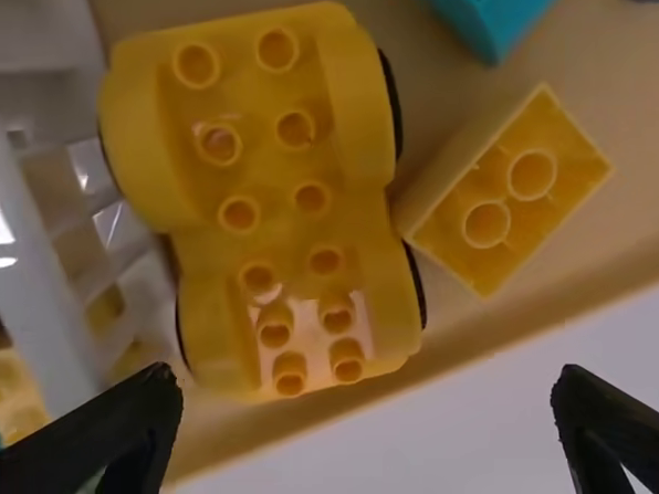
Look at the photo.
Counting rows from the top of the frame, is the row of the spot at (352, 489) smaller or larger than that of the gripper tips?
Larger
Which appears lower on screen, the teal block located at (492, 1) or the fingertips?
The fingertips
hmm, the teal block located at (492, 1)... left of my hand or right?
Right
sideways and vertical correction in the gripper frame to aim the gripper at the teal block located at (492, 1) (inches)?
Right by 1.1 inches, up by 3.0 inches
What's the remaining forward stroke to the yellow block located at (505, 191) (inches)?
1.2 inches
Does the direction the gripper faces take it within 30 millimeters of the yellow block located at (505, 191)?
No
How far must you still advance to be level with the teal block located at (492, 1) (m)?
0.035 meters
